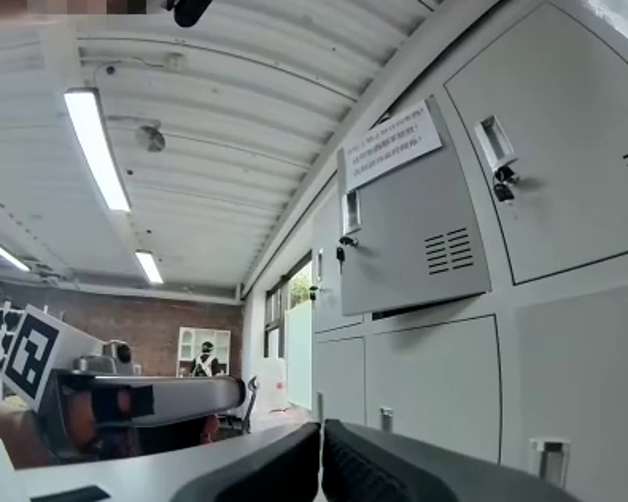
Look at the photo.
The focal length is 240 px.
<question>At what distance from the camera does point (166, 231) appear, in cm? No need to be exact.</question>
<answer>About 297 cm.</answer>
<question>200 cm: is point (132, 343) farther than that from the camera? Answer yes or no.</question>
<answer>Yes</answer>
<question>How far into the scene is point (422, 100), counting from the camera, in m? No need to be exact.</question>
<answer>0.46 m or so.</answer>
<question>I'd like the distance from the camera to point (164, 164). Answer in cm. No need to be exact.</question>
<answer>The depth is 199 cm.</answer>
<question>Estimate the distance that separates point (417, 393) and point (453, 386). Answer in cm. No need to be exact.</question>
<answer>They're about 7 cm apart.</answer>
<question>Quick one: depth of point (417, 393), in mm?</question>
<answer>I'd say 327 mm.</answer>
